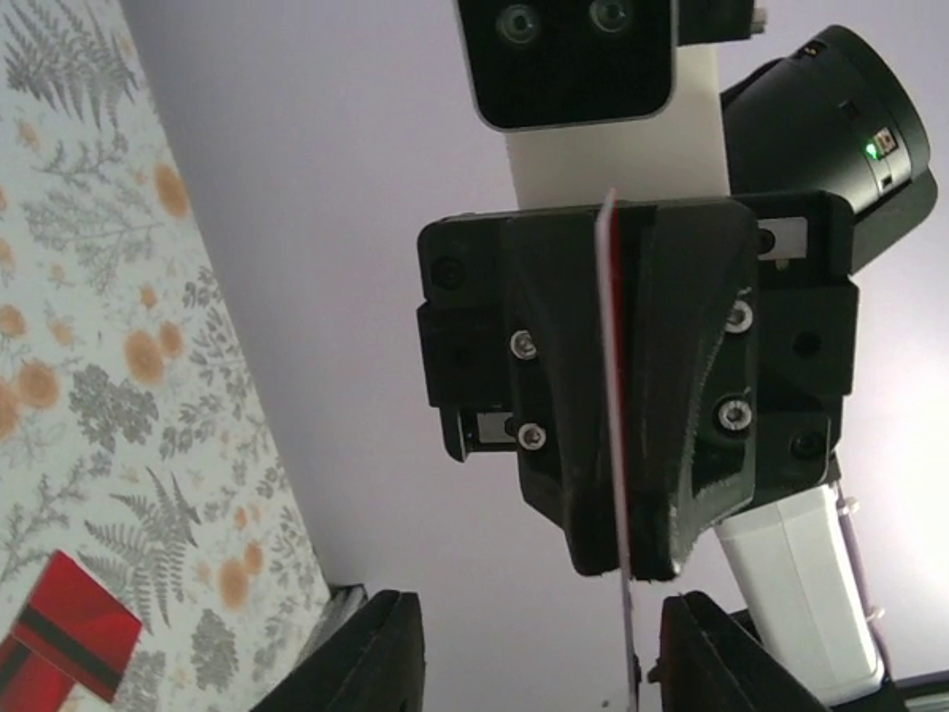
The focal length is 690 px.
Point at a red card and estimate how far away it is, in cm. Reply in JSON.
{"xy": [76, 627], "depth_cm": 39.6}
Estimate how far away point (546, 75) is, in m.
0.139
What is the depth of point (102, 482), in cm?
44.1
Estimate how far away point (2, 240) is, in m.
0.404
